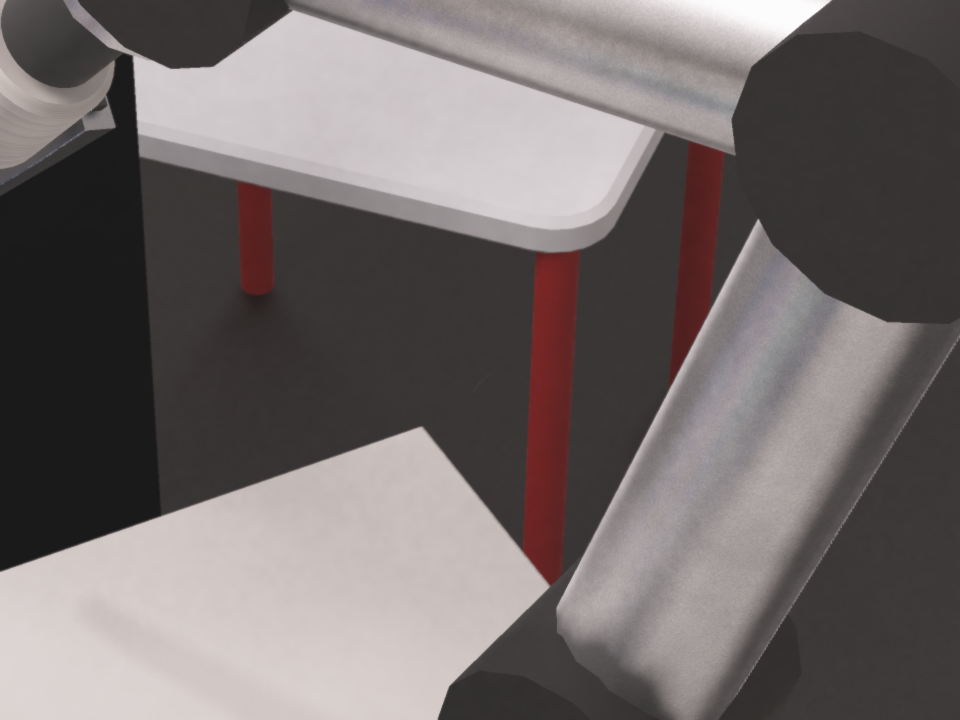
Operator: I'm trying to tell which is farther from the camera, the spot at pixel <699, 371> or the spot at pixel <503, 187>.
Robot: the spot at pixel <503, 187>
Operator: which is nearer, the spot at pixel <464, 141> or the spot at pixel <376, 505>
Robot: the spot at pixel <376, 505>
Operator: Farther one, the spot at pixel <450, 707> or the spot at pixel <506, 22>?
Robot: the spot at pixel <450, 707>
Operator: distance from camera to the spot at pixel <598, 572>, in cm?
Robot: 103.7cm
